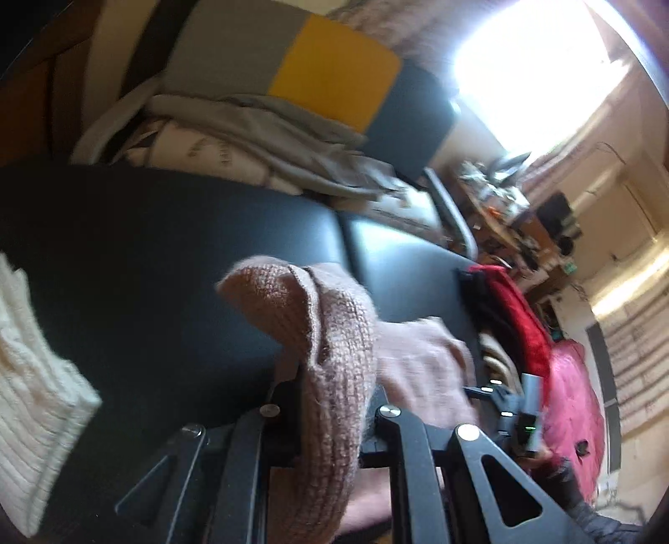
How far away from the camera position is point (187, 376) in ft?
0.72

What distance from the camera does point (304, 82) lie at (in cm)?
61.0

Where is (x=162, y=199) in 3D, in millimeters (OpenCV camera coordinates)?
(-237, -132, 299)

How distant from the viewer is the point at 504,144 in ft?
3.76

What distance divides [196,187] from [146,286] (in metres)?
0.19

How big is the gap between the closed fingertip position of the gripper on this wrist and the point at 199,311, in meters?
0.19

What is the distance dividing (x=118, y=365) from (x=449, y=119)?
4.101 feet

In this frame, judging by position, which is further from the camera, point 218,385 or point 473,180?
point 473,180

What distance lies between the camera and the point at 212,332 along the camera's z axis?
25.8 centimetres

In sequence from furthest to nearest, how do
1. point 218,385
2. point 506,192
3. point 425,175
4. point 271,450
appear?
point 506,192, point 425,175, point 218,385, point 271,450

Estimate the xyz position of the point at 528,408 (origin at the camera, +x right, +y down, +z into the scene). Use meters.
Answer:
(0.261, 0.151, 0.234)

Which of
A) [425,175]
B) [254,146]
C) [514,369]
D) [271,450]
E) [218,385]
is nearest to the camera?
[271,450]

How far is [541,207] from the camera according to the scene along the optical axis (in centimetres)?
163.2

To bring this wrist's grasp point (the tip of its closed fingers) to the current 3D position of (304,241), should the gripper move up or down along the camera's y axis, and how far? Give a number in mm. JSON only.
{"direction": "up", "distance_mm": 113}

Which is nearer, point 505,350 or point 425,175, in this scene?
point 505,350

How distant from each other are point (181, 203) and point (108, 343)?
0.715 ft

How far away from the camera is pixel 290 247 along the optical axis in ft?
1.23

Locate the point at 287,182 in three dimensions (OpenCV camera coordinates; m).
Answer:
(-0.105, -0.285, 0.625)

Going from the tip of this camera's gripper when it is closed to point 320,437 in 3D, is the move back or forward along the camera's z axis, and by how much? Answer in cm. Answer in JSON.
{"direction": "back", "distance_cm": 6.3}

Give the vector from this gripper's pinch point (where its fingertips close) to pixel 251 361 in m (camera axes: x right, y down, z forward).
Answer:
(-0.083, 0.040, 0.134)

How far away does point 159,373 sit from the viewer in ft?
0.68

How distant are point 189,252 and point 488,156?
1.70 m

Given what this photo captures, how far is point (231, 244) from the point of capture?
0.33m

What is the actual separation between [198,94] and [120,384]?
30.98 inches

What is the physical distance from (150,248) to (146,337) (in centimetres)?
11.4

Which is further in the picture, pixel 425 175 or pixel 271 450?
pixel 425 175

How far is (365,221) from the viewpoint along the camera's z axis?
510mm
